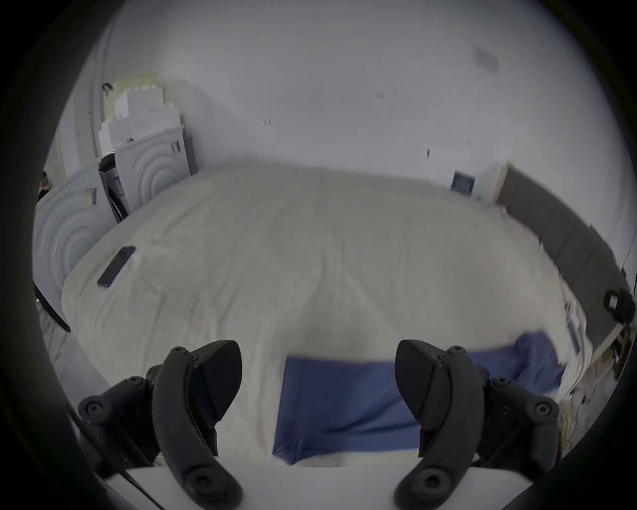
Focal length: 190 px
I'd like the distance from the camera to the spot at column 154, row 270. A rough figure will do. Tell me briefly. Its depth is about 0.34 m.
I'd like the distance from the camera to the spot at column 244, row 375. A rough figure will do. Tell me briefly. Its depth is about 0.22 m.
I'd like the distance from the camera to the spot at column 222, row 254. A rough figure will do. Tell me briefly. Its depth is about 0.40 m.
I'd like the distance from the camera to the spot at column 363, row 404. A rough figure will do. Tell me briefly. Its depth is about 0.20 m.
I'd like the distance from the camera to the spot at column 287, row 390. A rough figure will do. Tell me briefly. Its depth is about 0.21 m.
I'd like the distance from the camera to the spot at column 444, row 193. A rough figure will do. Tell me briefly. Its depth is about 0.83 m.
